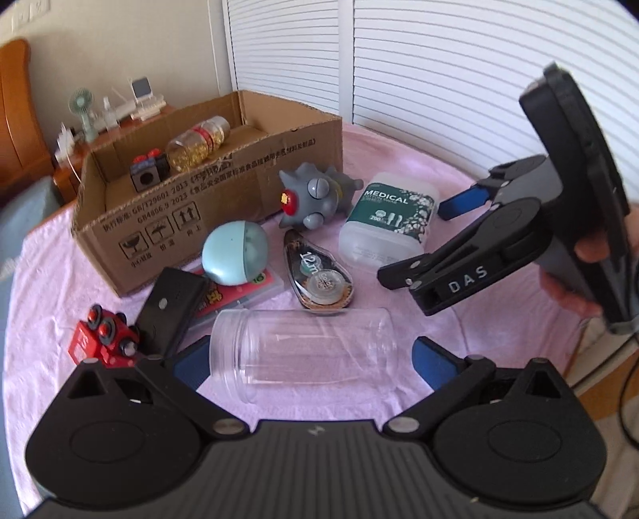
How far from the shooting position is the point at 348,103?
25.71 inches

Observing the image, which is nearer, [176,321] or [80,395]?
[80,395]

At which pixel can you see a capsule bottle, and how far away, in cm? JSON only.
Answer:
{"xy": [196, 143], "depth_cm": 31.0}

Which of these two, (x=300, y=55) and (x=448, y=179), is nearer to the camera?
(x=448, y=179)

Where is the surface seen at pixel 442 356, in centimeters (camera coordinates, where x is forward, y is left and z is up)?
(10.6, -5.0, -3.5)

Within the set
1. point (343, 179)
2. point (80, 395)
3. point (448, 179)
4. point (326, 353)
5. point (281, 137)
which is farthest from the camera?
point (448, 179)

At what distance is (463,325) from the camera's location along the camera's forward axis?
7.34 inches

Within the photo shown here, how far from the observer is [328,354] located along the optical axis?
0.423 feet

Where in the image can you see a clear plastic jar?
(304,347)

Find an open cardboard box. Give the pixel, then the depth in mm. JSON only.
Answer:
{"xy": [224, 191], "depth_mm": 223}

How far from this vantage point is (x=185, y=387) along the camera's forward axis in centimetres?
7.5

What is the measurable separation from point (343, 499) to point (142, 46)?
1.38m

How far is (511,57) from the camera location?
30.2 centimetres

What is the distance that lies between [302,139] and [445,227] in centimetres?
15.3

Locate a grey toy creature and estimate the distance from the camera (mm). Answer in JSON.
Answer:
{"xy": [316, 195], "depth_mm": 224}

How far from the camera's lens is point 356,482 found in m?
0.04

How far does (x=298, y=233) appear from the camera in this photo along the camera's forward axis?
0.24m

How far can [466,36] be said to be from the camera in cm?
34.0

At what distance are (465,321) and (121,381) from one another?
0.661ft

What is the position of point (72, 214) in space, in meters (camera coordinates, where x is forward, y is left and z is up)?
(0.317, 0.351, 0.076)

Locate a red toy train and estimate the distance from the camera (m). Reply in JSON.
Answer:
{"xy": [104, 339], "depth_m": 0.150}

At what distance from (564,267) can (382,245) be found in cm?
12.3

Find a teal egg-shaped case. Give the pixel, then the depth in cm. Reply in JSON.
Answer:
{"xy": [234, 253], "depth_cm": 19.9}
